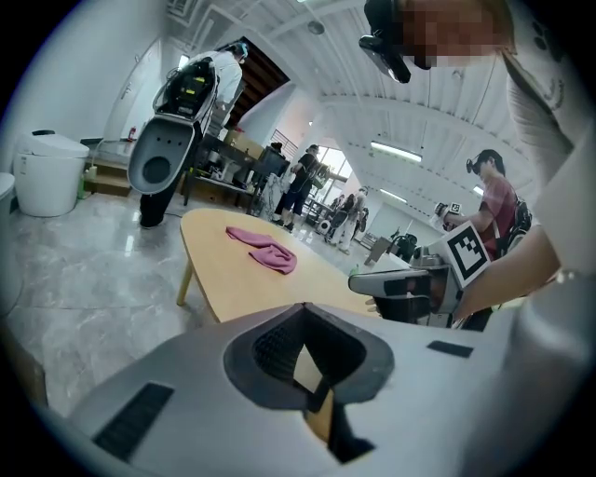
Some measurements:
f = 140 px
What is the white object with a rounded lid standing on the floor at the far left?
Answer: It looks like a white toilet.
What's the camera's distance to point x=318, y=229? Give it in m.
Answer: Roughly 4.01 m.
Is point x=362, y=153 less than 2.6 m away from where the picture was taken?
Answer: No.
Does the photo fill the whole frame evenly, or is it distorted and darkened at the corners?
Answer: It has a curved fisheye distortion, and the corners are dark.
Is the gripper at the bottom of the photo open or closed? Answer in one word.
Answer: Open
